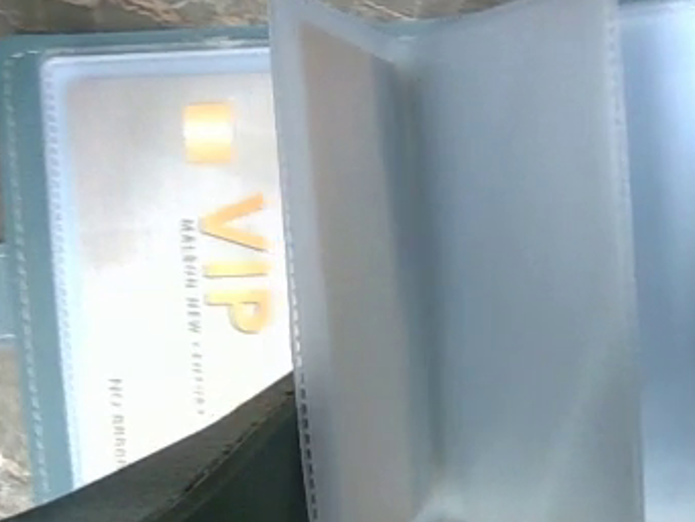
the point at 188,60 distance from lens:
18 centimeters
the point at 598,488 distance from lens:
15 centimeters
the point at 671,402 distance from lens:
16 centimeters
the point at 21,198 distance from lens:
19 centimeters
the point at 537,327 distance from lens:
15 centimeters
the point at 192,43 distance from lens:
18 centimeters
